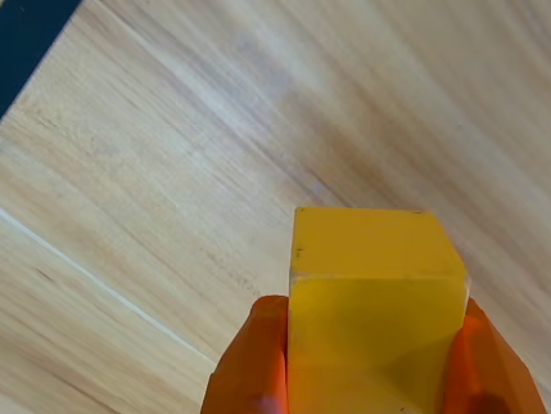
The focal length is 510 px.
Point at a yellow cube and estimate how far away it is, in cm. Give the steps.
Position in the image: (379, 278)
Opposite edges: (289, 310), (462, 315)
Apparent size = sqrt((462 - 289)^2 + (315 - 310)^2) = 173 px
Physical size: about 4.1 cm
Depth = focal length * physical size / apparent size = 510 * 4.1 / 173 = 12.1 cm
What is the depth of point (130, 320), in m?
0.235
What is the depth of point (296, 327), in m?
0.118
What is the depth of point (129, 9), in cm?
17.6
